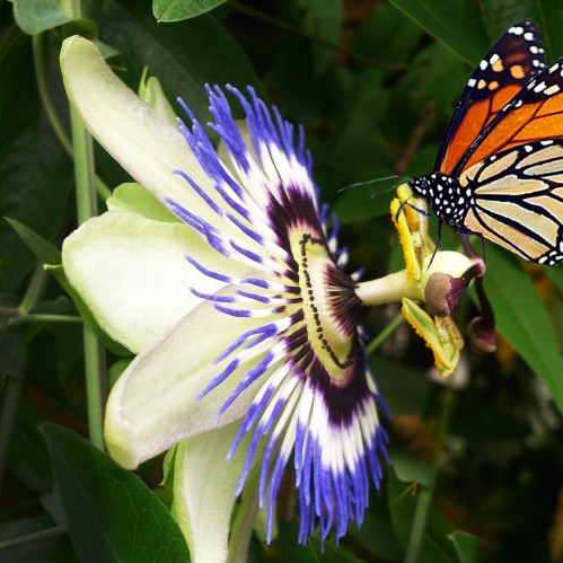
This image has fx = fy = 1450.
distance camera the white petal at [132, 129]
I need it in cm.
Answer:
23.6
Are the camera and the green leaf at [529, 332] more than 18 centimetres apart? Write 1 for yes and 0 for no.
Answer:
1
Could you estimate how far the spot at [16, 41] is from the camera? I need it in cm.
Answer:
28.5
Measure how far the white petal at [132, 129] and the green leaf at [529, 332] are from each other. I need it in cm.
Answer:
9.6
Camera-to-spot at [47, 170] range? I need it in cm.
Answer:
29.7
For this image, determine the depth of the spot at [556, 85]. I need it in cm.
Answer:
23.8
